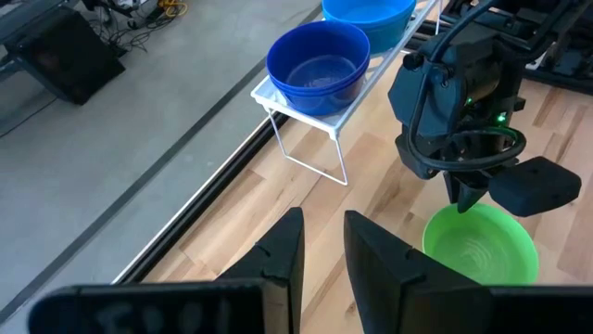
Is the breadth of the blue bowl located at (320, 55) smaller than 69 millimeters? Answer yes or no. no
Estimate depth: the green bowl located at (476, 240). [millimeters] 386 millimeters
